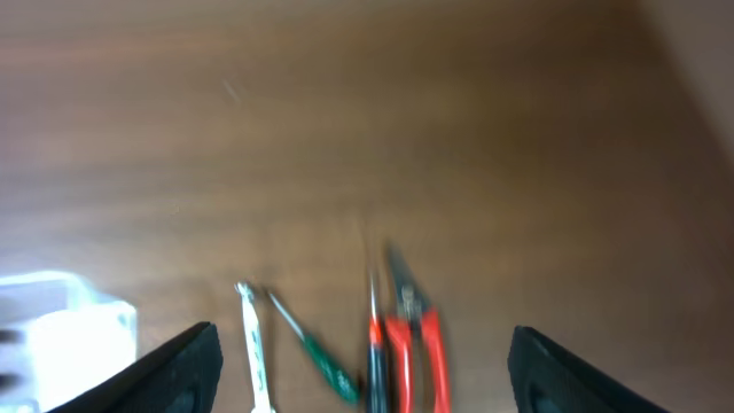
[request] Should the jaws be shifted right to match up with the screwdriver located at (x=333, y=371)?
[reply] Nope
[request] How far should I advance the hand so its fingertips are level with the screwdriver located at (x=333, y=371)?
[reply] 0.167 m
[request] In the wrist-mounted camera's picture, how far above or below the tool's aim does the screwdriver located at (x=333, y=371) appear?
[reply] 0.201 m down
